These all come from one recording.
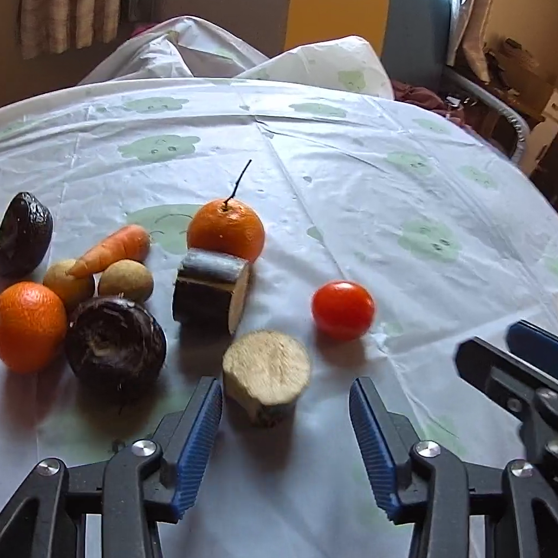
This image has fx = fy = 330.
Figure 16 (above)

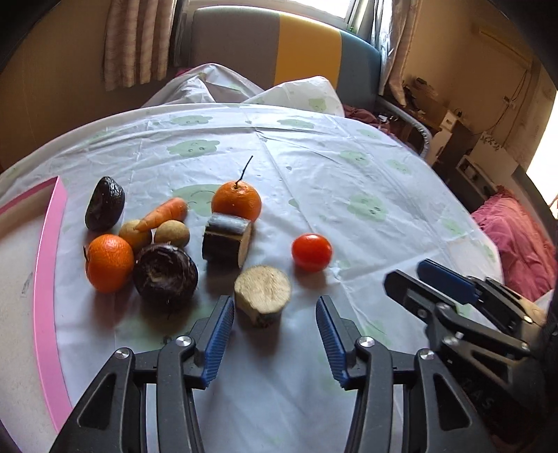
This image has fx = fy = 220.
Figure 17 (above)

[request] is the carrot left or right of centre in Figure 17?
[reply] left
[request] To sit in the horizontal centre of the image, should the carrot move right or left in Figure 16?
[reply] right
